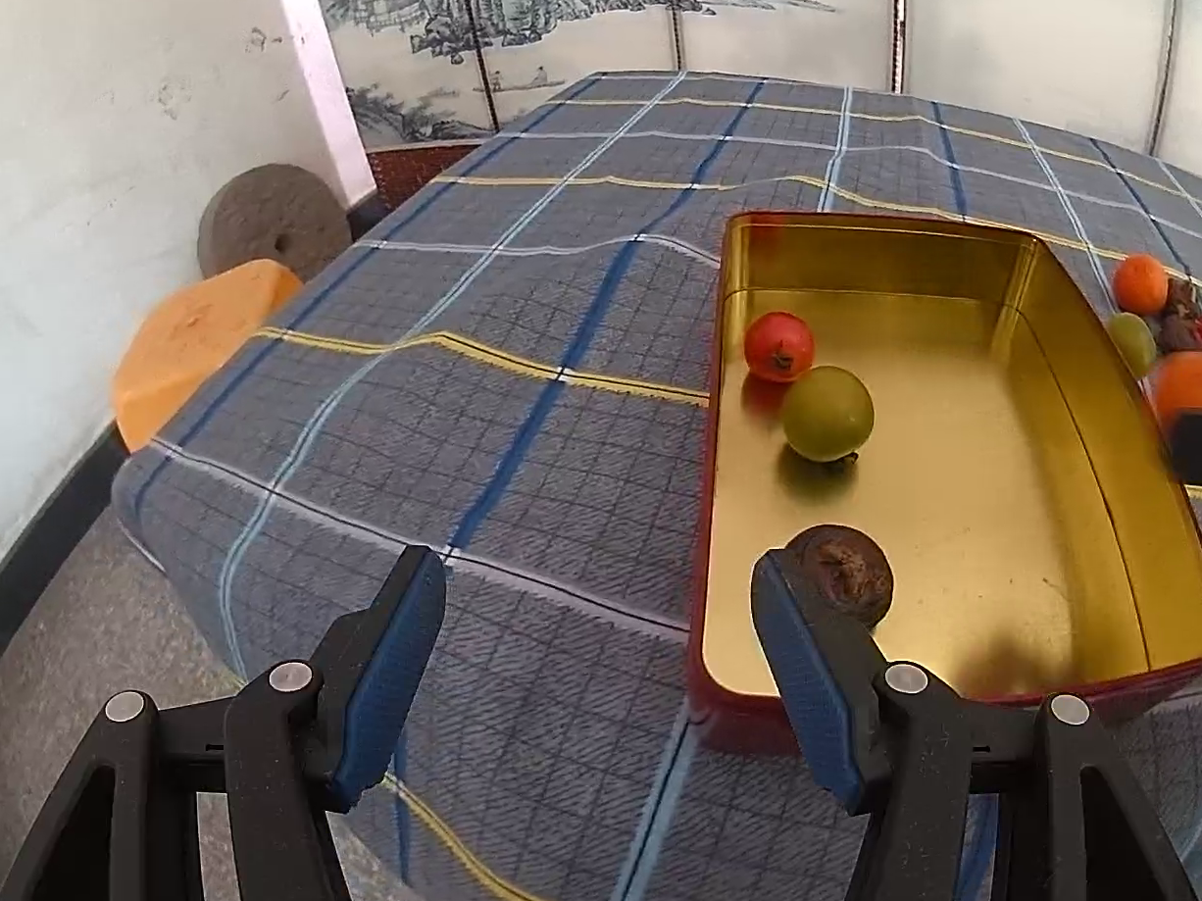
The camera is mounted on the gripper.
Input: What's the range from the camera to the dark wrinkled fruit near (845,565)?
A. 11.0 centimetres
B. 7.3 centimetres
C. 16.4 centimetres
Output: C
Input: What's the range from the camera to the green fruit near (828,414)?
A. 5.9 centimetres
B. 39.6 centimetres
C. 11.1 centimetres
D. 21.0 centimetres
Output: D
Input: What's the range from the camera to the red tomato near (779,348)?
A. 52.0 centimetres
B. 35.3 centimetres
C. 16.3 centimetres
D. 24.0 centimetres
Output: D
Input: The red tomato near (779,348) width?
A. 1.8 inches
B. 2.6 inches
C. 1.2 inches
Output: C
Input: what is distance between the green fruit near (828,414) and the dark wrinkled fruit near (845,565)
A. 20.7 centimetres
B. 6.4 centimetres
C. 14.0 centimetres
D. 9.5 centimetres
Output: B
